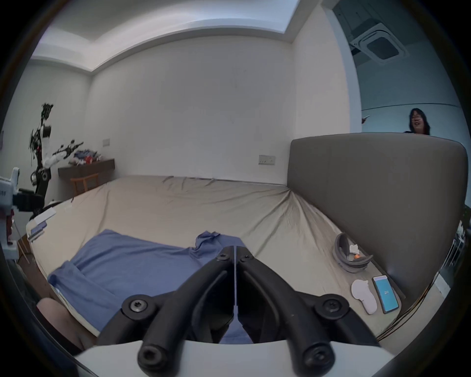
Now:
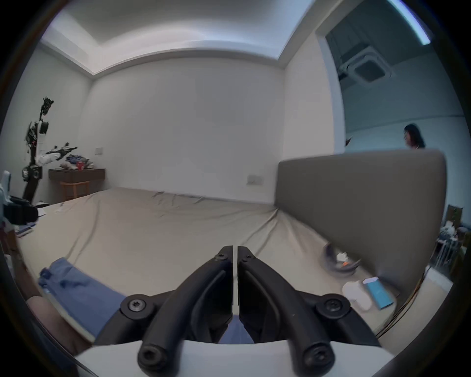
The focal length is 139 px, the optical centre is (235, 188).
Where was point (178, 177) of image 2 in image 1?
[187, 160]
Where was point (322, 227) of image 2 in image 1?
[336, 213]
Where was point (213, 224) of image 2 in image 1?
[222, 209]
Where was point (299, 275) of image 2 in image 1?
[308, 268]
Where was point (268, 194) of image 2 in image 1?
[281, 174]
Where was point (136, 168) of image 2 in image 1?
[144, 155]
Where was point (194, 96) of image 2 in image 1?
[197, 76]
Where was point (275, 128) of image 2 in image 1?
[286, 105]
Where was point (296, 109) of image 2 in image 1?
[308, 85]
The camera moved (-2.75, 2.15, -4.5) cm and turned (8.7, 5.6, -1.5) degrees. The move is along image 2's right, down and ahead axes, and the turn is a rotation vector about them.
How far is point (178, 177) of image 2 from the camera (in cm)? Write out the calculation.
Match in image 1: (187, 160)
Lens distortion: small
Without the rotation = (187, 160) rotated by (-8.7, -5.6, 1.5) degrees = (173, 179)
Disparity in x = 173 - 178 = -5 px, too small to triangulate
Estimated depth: about 144.3 cm
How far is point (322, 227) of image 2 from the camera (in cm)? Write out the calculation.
Match in image 1: (336, 213)
Lens distortion: too large to triangulate
Estimated depth: about 66.5 cm
